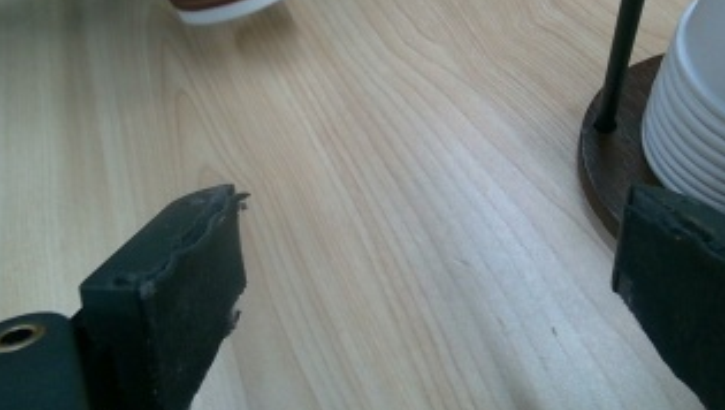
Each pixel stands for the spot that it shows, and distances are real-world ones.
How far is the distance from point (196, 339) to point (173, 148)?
19.2 centimetres

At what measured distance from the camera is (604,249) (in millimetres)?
178

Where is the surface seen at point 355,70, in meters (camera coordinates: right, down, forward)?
(-0.003, -0.068, 0.252)

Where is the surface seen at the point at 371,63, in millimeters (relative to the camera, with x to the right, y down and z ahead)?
(5, -72, 252)

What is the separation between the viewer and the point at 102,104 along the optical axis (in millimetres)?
280

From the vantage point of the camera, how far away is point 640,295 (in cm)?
8.5

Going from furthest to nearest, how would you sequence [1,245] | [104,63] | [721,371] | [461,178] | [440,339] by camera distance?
[104,63] → [1,245] → [461,178] → [440,339] → [721,371]

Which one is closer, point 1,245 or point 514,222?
point 514,222

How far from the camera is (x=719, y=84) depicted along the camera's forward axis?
13.1 centimetres

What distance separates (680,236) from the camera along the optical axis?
74mm

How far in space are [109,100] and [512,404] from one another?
0.834 ft

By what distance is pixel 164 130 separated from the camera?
25.9 centimetres

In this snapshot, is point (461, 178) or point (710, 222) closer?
point (710, 222)

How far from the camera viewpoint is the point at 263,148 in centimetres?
23.8

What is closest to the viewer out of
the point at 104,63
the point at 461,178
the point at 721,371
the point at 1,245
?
the point at 721,371

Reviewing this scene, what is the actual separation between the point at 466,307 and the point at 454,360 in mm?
19

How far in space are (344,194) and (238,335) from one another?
7.0 centimetres

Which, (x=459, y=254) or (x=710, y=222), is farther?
(x=459, y=254)

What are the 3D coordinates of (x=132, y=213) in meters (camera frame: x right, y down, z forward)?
(-0.105, 0.003, 0.235)

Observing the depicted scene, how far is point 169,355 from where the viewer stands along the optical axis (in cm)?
7.0

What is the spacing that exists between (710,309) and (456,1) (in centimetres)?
23.1

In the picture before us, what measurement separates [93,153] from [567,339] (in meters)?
0.24

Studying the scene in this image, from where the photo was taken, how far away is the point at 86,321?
2.61 inches
